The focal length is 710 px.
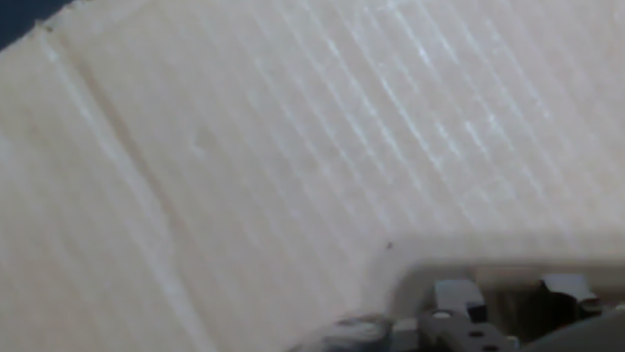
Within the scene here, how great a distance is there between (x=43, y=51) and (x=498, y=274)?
0.165 m

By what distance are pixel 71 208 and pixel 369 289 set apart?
10.0cm

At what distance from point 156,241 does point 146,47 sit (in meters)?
0.063

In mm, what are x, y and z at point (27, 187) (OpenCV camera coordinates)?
(-91, 3, 242)

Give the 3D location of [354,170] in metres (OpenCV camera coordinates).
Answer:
(0.013, -0.002, 0.230)

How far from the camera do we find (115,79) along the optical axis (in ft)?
0.785

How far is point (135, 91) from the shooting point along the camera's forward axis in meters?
0.239

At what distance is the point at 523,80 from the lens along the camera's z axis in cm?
22.3

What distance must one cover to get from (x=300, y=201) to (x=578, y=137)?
0.092 metres

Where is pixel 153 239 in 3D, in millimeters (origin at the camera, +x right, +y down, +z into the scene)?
(-51, 20, 238)

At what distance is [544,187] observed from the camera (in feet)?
0.731

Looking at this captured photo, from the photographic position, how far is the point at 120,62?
23.9 cm

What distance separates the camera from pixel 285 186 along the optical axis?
0.233 metres

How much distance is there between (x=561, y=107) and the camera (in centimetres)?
22.2

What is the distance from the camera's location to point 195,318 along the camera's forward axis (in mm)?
236

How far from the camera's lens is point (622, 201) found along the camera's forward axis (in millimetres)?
220

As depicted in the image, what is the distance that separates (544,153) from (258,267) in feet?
0.326

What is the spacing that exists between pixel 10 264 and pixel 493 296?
15.6 cm
